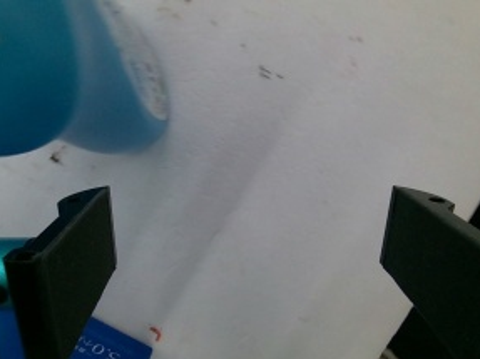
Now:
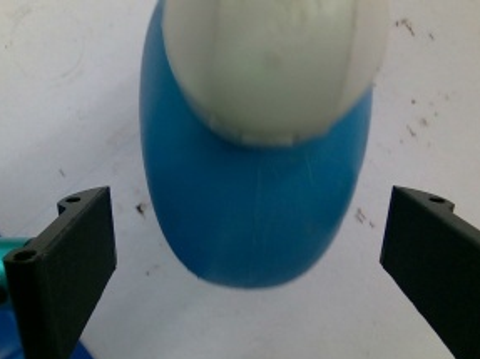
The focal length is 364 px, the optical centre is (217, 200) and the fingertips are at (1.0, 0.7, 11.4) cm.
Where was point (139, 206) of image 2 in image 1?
[53, 156]
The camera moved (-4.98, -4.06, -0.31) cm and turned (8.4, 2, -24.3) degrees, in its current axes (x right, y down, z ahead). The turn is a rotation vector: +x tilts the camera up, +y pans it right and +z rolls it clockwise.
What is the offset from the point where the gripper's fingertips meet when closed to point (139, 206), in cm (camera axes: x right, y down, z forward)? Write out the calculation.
In image 1: (53, 156)
Lens distortion: small
Corrected for the turn = (53, 156) rotated by (-8.4, -2, 24.3) degrees = (63, 142)
Disparity in x = 63 − 139 = -76 px
Pixels from centre = 63 − 217 = -154 px
Depth = (focal length × move right − pixels from centre × move ahead) ÷ disparity = (364 × (-4.98) − (-154) × (-0.31)) ÷ (-76) = (-1812.72 − 47.74) ÷ (-76) = -1860.46 ÷ (-76) = 24.5 cm
Right of the camera = (x − centre x) × depth ÷ focal length = (139 − 217) × 24.5 ÷ 364 = -5.2 cm
Down from the camera = (y − centre y) × depth ÷ focal length = (206 − 200) × 24.5 ÷ 364 = 0.4 cm
From the fingertips = (right, down, depth) − fingertips = (-5.2, 0.4, 24.5) − (1.0, 0.7, 11.4) = (-6.2, -0.3, 13.1) cm
Between the fingers? no
